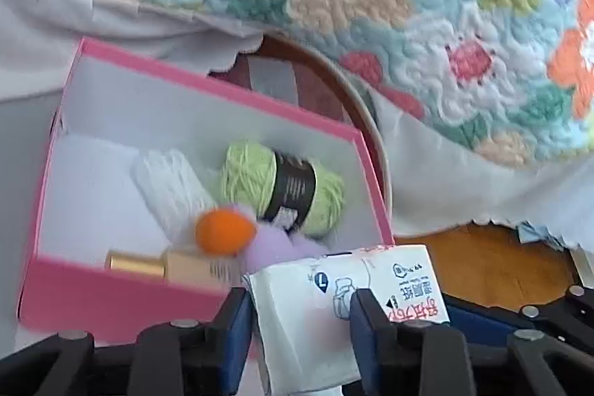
Okay, so there's the yarn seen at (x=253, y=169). Is the white tissue pack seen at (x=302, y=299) farther from the camera than that, or closer?
Answer:
closer
If the robot picked up the box seen at (x=123, y=104) and carried it over to the yarn, would it move up or down in the image?
Answer:
down
The white tissue pack is staying where it is; to get the box seen at (x=123, y=104) there, must it go farther from the camera or closer to it?
Answer:
closer
Which is it in the photo: is the box seen at (x=123, y=104) to the left or to the right of the white tissue pack?
Answer:
left
Imagine someone sliding the box seen at (x=123, y=104) over to the yarn. Right or left, in the image?
Answer:
right
Does the width of the yarn exceed 8.4 centimeters? (yes/no)
Answer:
no
The white tissue pack is the goal: which vertical direction on screen gets the yarn there?
Answer:
down
